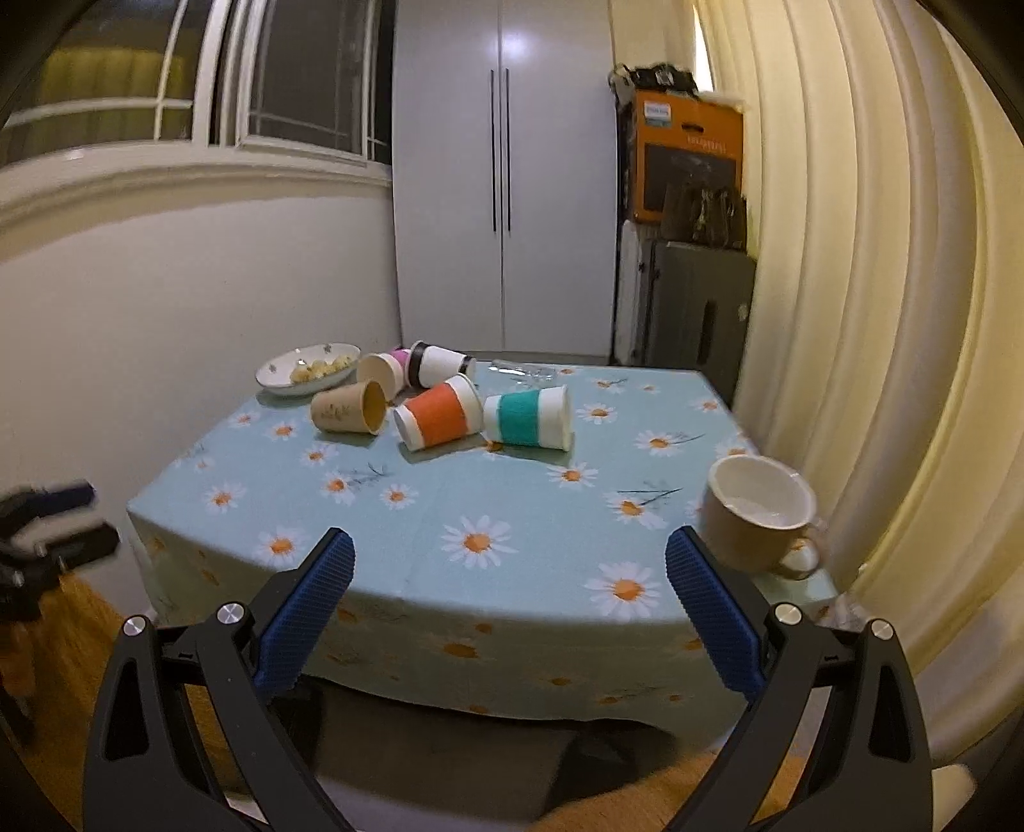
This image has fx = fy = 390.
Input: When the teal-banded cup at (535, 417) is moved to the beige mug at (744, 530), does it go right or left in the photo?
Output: right
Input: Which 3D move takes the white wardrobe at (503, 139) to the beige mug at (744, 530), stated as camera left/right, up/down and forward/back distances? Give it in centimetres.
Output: 19.4 right, 132.0 down, 113.7 back
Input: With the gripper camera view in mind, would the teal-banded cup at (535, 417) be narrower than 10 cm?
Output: yes
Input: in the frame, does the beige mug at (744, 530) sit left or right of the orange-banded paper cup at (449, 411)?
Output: right
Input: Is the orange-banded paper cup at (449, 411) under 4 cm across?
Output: no
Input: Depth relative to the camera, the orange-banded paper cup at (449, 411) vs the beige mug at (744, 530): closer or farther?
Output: farther
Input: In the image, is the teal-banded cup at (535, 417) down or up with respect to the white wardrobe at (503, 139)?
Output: down
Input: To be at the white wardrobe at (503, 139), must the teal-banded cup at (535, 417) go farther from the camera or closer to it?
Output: farther
